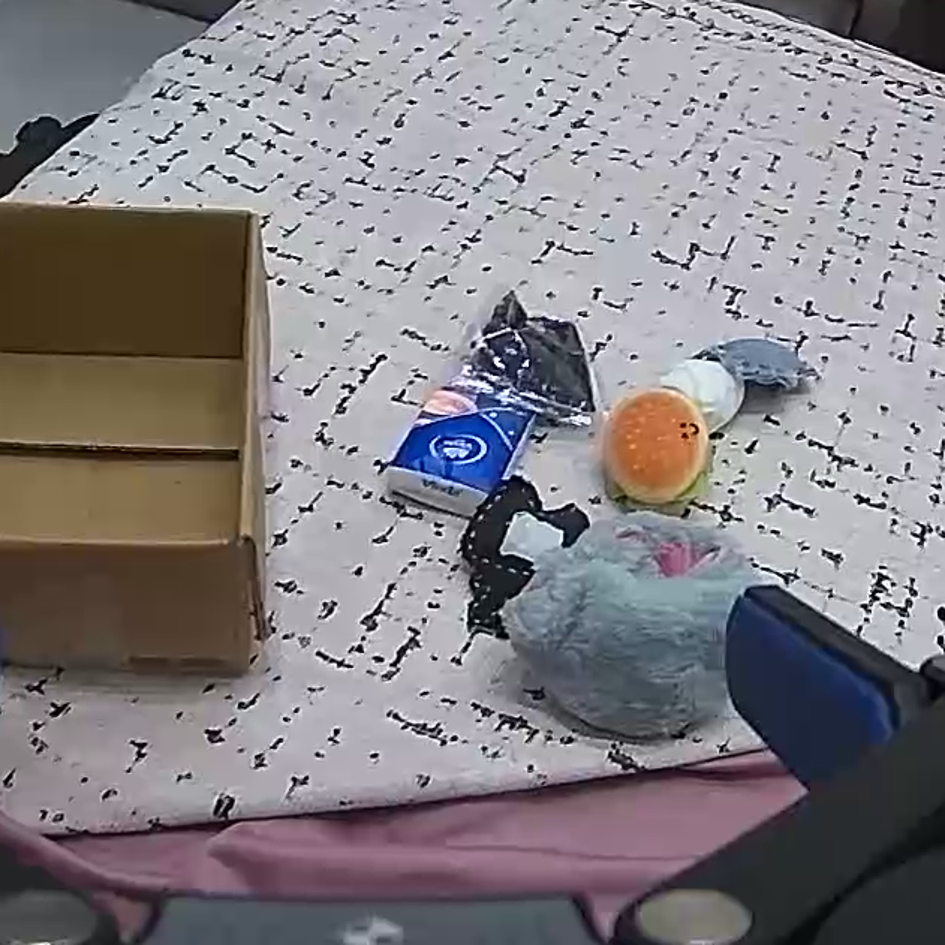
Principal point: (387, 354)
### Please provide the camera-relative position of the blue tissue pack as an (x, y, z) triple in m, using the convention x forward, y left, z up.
(0.508, -0.045, -0.049)

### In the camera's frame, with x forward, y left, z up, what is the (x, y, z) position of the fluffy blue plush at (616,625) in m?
(0.386, -0.090, -0.106)

